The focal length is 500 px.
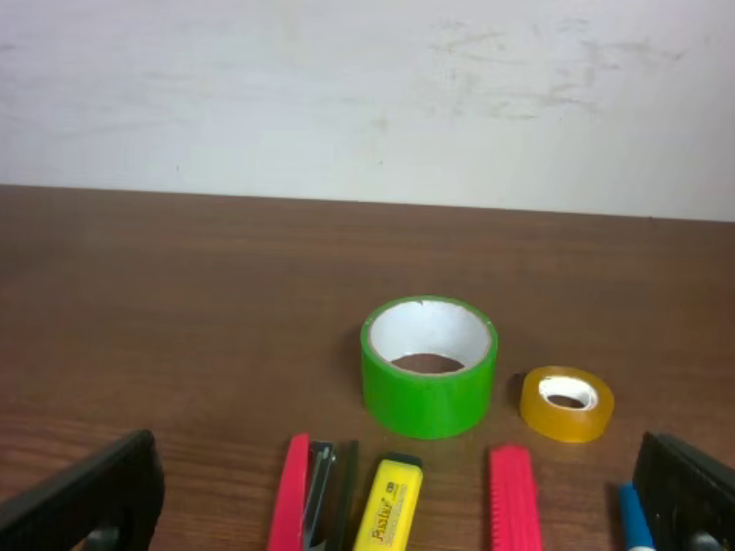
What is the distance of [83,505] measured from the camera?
0.075 m

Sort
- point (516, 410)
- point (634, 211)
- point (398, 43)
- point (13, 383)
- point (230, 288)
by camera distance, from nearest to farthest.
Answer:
point (516, 410) < point (13, 383) < point (230, 288) < point (398, 43) < point (634, 211)

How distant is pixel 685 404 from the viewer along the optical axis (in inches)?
12.90

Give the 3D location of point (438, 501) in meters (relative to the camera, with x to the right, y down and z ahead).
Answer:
(0.040, 0.126, 0.276)

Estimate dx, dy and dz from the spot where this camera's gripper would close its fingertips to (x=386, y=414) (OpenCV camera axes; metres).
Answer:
(0.006, 0.054, 0.224)

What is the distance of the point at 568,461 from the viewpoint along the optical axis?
0.293m

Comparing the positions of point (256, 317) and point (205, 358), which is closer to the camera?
point (205, 358)

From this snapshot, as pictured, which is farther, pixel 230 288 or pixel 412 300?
pixel 230 288

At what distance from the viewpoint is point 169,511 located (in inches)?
10.95

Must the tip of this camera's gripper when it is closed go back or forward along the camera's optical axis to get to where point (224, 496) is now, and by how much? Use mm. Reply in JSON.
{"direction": "forward", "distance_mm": 190}

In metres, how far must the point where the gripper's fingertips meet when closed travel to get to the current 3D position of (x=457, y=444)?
0.231

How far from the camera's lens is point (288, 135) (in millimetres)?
601

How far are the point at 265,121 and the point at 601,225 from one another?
0.415 m

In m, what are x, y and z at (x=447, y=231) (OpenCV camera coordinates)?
(0.092, -0.050, 0.562)

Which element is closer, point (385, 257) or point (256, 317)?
point (256, 317)

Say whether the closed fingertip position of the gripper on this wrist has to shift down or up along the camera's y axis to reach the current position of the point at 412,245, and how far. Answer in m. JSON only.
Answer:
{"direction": "up", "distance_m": 0.067}

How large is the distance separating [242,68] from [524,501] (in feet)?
1.691

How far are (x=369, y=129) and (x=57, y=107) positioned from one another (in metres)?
0.386

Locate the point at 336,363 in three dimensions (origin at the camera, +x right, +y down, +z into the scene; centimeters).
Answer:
(-2.3, 6.6, 37.8)

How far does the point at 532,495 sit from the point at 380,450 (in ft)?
0.305

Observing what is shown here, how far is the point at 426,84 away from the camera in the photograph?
53.8cm

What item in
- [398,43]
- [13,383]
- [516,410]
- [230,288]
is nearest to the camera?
[516,410]

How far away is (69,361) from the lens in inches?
15.34

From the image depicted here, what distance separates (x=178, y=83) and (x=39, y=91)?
180mm

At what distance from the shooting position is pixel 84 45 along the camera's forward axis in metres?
0.579

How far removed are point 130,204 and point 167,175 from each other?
0.058 metres

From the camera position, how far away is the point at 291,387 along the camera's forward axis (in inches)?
14.06
